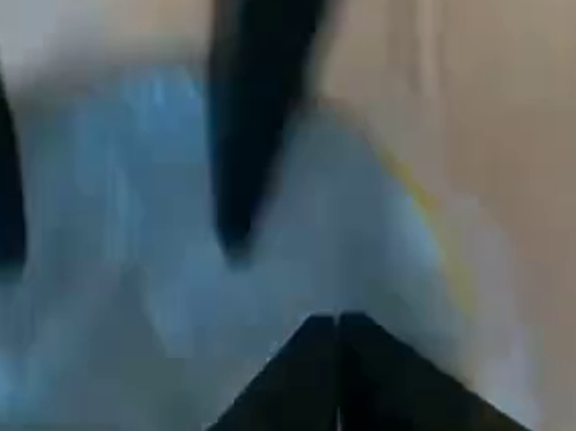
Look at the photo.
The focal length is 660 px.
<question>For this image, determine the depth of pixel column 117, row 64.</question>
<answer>Maybe 21.1 cm.</answer>
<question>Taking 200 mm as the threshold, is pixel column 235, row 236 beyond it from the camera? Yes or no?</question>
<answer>No</answer>
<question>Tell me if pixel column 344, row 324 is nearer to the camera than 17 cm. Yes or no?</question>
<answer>Yes</answer>
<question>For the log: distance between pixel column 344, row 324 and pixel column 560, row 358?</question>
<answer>13.9 cm</answer>
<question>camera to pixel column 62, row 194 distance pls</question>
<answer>Somewhere near 18.9 cm.</answer>
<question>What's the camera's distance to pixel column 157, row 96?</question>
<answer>The depth is 19.0 cm.</answer>
